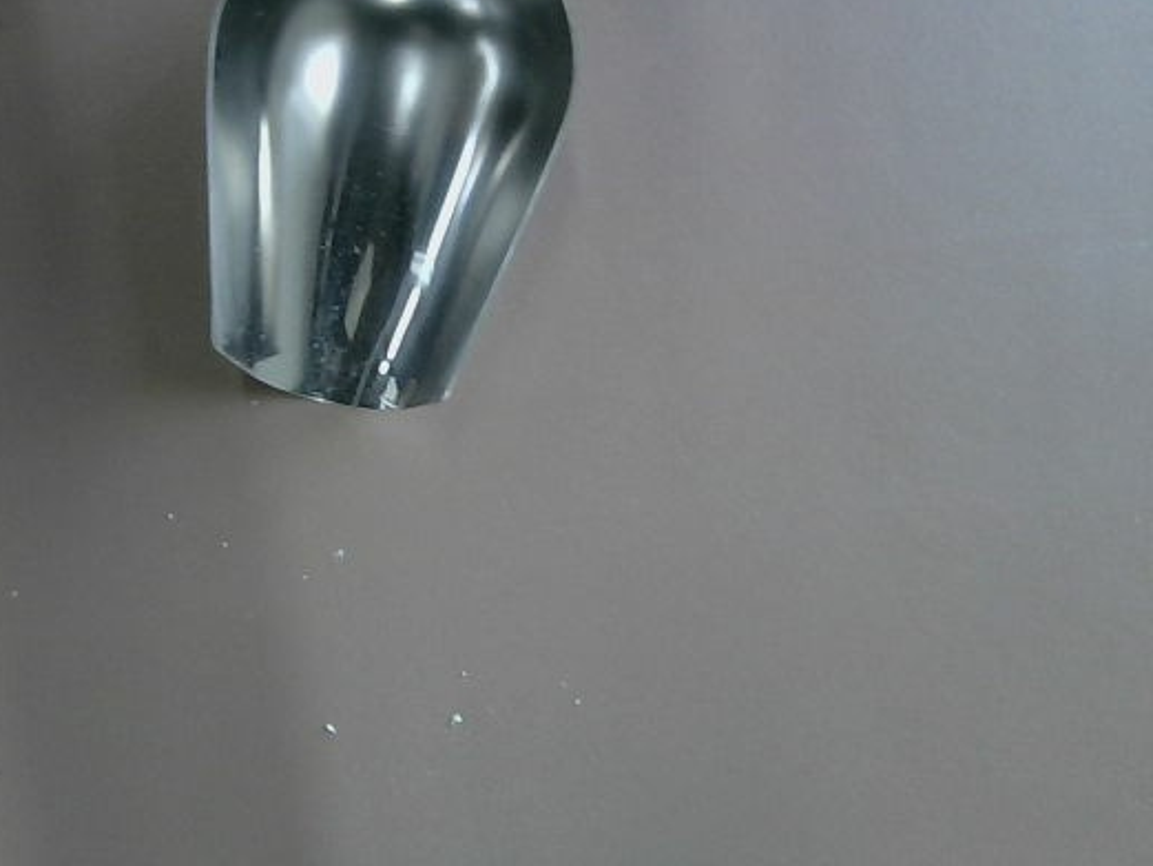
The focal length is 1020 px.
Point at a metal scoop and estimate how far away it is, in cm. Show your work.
Position in the image: (392, 45)
Opposite edges: (210, 91), (563, 115)
Size in pixels = √((563 − 210)² + (115 − 91)²) = 354 px
True size ≈ 9.5 cm
Distance = focal length × true size / size in pixels = 1020 × 9.5 / 354 = 27.4 cm
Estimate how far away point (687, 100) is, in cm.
31.0
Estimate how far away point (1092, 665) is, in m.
0.321
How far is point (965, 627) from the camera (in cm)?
32.0
